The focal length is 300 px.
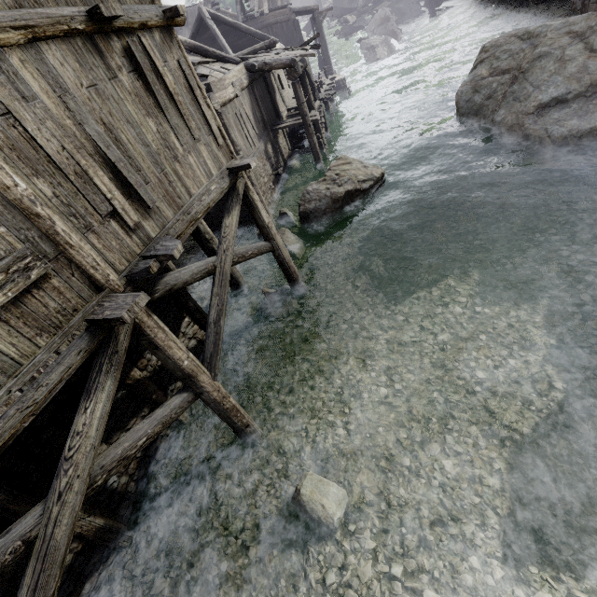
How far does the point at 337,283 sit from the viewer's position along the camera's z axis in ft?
32.7

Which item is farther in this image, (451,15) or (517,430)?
(451,15)

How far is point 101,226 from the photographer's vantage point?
4031 millimetres

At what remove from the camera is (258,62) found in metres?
13.9

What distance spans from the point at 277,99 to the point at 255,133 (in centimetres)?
588

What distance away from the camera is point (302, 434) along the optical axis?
6672 millimetres

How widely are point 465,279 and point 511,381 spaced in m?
3.26

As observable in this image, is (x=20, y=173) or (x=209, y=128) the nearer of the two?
(x=20, y=173)

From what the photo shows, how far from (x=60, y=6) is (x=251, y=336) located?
295 inches

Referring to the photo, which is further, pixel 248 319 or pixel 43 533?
pixel 248 319

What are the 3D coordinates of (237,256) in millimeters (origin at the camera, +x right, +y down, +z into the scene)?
(-1445, -982, 7059)

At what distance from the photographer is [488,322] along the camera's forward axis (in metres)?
7.29

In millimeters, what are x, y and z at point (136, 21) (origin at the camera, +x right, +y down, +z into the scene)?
(-2590, -4427, 4777)

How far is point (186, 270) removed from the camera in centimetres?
559

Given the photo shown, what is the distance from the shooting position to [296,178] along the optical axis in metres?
16.9

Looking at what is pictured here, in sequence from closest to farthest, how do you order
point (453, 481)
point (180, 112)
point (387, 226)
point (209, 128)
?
point (453, 481), point (180, 112), point (209, 128), point (387, 226)

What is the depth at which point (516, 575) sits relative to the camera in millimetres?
4293

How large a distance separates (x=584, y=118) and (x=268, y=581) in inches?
611

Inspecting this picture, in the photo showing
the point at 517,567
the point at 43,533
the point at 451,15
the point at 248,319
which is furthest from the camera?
the point at 451,15

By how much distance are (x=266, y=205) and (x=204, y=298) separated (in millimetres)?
5131

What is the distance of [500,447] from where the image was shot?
5430 mm

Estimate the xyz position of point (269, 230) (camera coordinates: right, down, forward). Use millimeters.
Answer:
(-823, -1894, 8359)

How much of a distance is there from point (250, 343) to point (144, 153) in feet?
18.9
